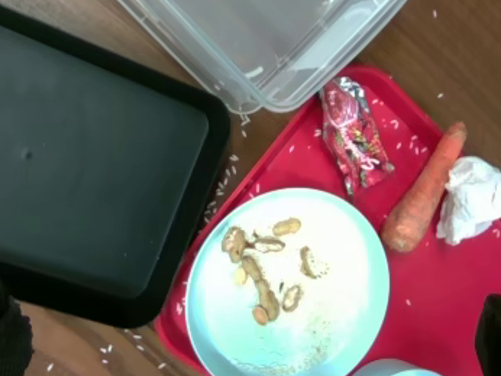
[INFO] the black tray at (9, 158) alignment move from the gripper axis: left 7.2 inches / down 3.4 inches
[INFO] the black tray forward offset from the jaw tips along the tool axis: 9.5 inches
